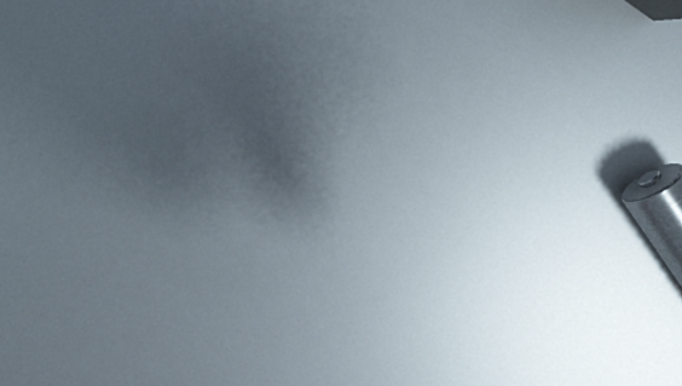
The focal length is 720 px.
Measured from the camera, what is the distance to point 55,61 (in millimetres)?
162

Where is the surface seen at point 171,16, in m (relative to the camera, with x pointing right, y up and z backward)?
(-0.038, 0.040, -0.160)

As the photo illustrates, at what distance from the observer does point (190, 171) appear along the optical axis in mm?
167

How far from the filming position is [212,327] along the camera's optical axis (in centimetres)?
17.5

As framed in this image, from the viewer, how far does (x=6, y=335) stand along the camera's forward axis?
0.176 m

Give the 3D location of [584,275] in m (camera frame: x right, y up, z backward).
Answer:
(0.057, -0.019, -0.172)

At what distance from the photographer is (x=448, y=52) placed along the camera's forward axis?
0.529 feet

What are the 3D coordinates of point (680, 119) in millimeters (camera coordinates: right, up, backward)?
(76, 17, -164)

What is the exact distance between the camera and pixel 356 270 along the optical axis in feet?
0.563

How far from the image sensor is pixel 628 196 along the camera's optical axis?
0.160 metres

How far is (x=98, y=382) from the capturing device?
17.8cm

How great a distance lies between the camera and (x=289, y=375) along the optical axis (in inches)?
6.98
